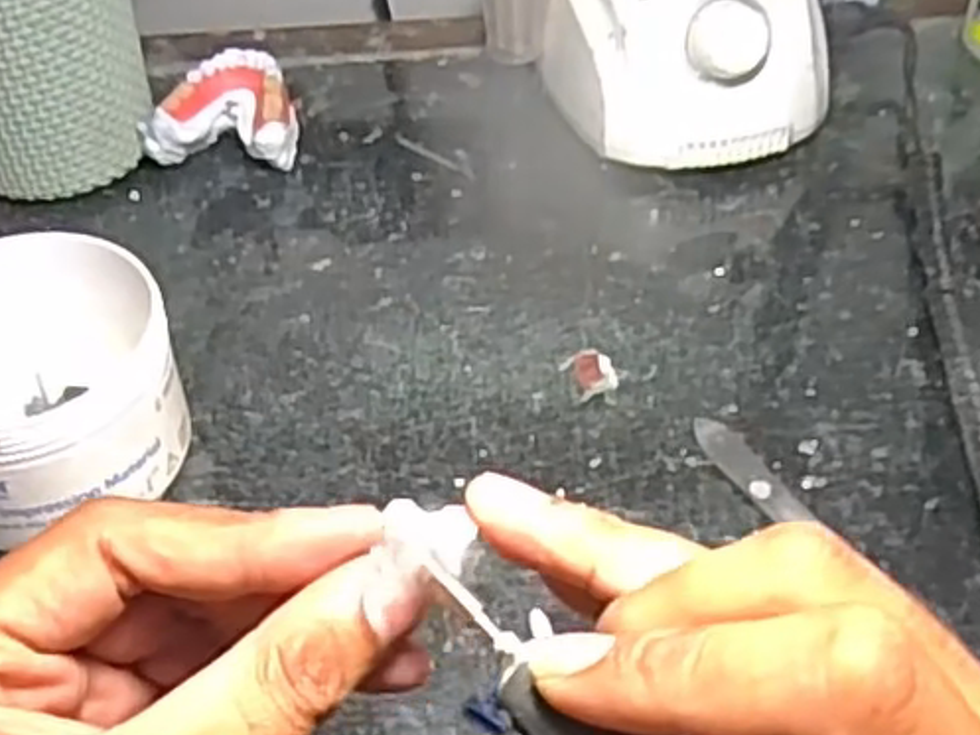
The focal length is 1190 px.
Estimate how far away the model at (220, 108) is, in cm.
52.7
